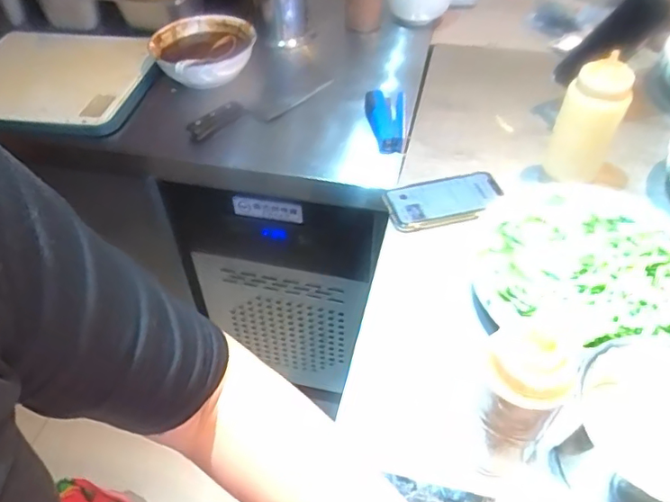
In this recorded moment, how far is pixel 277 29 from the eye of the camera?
104.9cm

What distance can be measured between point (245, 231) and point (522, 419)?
0.59 meters

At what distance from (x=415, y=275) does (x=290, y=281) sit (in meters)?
0.35

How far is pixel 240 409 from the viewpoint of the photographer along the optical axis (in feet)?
1.11

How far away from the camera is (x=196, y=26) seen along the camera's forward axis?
96.0 cm

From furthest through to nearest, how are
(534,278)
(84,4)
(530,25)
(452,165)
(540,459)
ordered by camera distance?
1. (530,25)
2. (84,4)
3. (452,165)
4. (534,278)
5. (540,459)

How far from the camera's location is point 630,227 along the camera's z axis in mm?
609

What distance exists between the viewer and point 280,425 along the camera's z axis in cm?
34.5

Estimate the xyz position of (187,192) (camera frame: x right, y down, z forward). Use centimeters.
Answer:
(-23.4, -9.2, 86.1)

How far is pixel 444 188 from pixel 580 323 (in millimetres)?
278

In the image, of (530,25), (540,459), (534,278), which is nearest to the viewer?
(540,459)

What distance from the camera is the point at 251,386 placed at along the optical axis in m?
0.35

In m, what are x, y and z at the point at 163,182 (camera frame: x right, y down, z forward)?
(-0.270, -0.108, 0.851)

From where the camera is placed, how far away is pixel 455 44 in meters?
1.05

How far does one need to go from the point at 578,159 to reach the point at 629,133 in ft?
0.49

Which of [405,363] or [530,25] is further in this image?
[530,25]

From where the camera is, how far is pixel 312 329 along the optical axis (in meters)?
1.05

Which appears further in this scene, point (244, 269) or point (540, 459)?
point (244, 269)

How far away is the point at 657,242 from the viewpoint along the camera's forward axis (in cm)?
59.4

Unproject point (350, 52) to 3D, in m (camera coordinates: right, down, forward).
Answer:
(0.029, -0.374, 1.044)

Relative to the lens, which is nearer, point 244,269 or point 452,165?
point 452,165

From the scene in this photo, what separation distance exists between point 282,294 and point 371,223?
27.4 centimetres

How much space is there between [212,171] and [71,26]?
0.48 meters
